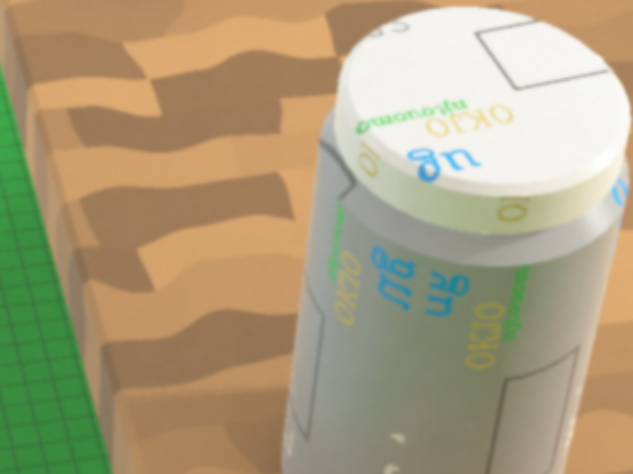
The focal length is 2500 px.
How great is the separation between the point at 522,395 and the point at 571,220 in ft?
0.161

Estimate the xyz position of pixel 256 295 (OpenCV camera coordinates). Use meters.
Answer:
(-0.017, 0.016, 0.696)

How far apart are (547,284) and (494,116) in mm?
39

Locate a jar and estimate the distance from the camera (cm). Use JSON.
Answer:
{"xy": [452, 287], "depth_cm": 55.4}

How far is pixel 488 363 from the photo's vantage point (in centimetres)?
57.0

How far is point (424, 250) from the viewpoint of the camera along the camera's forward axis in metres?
0.550

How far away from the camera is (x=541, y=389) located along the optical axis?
1.917 feet

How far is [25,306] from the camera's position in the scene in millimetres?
1769

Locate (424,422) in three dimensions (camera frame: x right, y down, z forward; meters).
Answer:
(0.025, 0.043, 0.584)

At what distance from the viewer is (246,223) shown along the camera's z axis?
717 millimetres

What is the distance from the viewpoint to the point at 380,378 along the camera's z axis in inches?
22.82

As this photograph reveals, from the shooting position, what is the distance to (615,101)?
0.564 metres

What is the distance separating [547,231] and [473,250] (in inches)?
0.69

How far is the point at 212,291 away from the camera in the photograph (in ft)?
2.282
